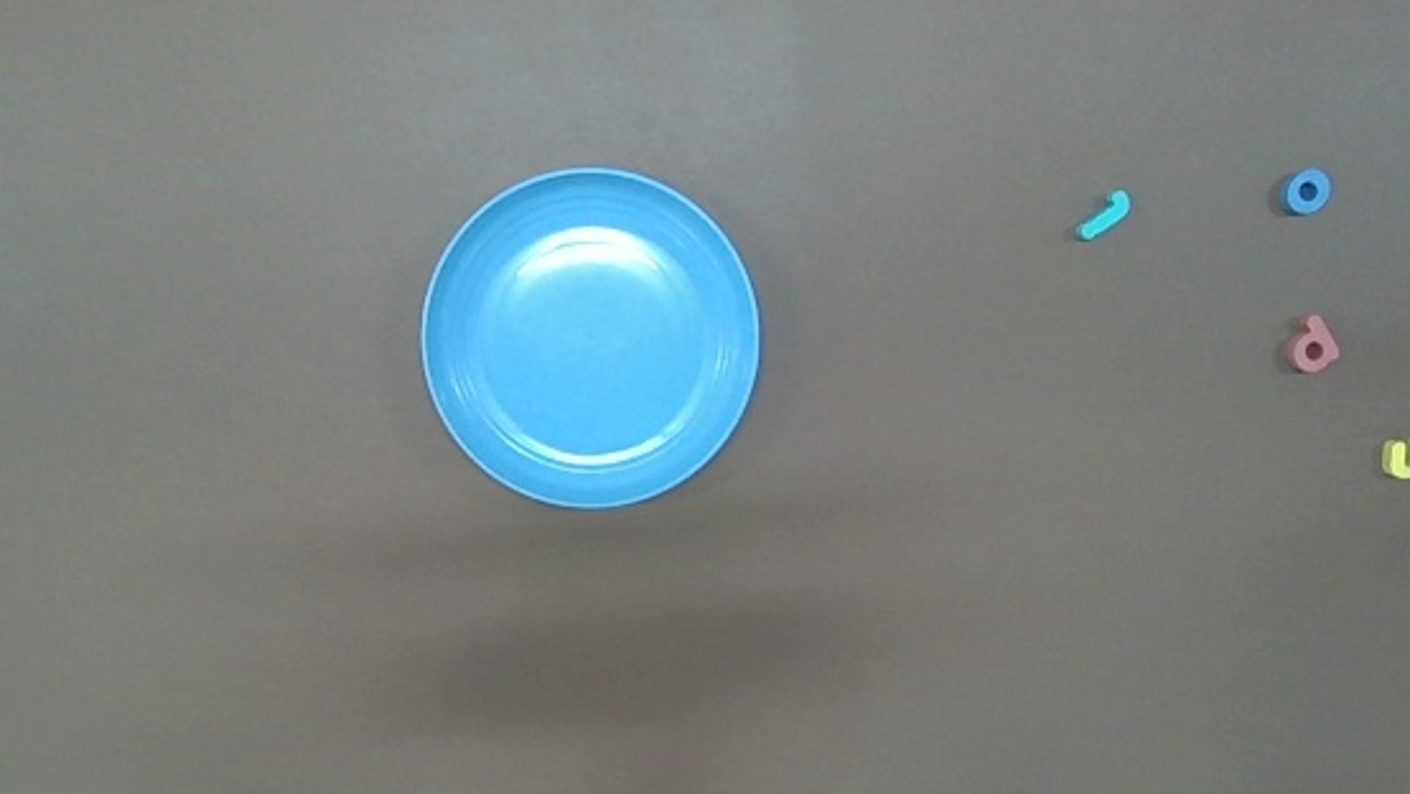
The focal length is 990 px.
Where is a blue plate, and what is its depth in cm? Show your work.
Position in the image: (591, 314)
Opposite edges: (590, 169), (590, 507)
Apparent span = 507 − 169 = 338 px
Real span ≈ 19.8 cm
Depth = focal length × real span / apparent span = 990 × 19.8 / 338 = 58.0 cm
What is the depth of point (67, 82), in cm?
56.8
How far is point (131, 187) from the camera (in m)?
0.581
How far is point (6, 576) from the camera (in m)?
0.633
